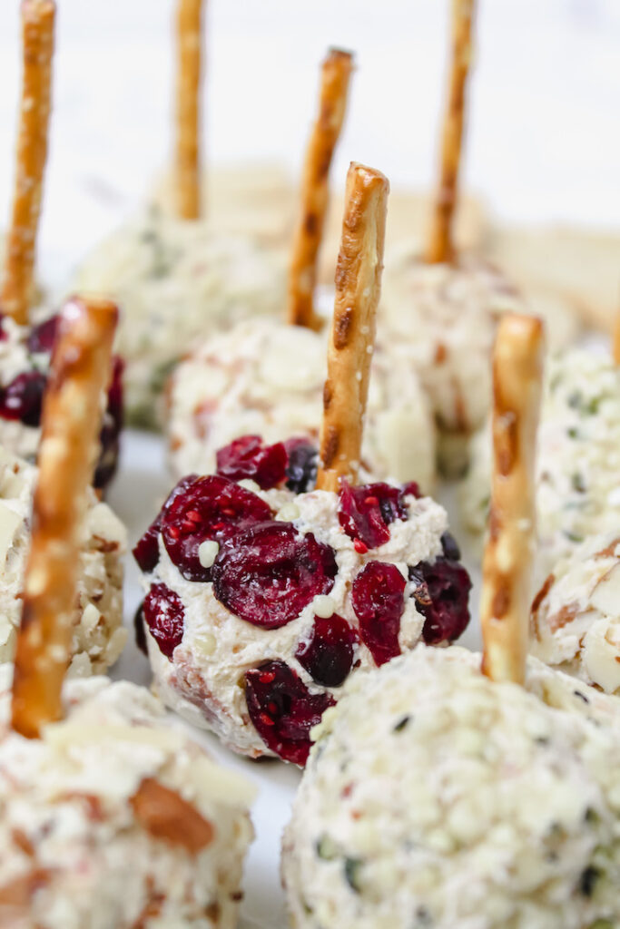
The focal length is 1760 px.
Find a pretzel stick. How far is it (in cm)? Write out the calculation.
Position in the image: (62, 509)
Opposite edges: (28, 736), (87, 301)
Apparent span = √((87 - 28)² + (736 - 301)²) = 439 px
True span ≈ 4.4 cm
Distance = focal length · true span / apparent span = 1760 · 4.4 / 439 = 17.6 cm
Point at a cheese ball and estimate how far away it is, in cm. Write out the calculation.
Position in the image: (287, 591)
Opposite edges: (151, 653), (447, 523)
Apparent span = √((447 - 151)² + (653 - 523)²) = 323 px
True span ≈ 3.9 cm
Distance = focal length · true span / apparent span = 1760 · 3.9 / 323 = 21.3 cm
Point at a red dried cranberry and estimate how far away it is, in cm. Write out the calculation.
Position in the image: (271, 573)
Opposite edges: (213, 587), (335, 558)
Apparent span = √((335 - 213)² + (587 - 558)²) = 125 px
True span ≈ 1.5 cm
Distance = focal length · true span / apparent span = 1760 · 1.5 / 125 = 21.1 cm
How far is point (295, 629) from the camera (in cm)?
20.6
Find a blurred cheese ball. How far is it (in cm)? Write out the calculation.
Position in the image: (292, 399)
Opposite edges: (171, 385), (431, 418)
Apparent span = √((431 - 171)² + (418 - 385)²) = 262 px
True span ≈ 3.9 cm
Distance = focal length · true span / apparent span = 1760 · 3.9 / 262 = 26.2 cm
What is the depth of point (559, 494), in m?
0.254
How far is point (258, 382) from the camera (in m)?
0.260
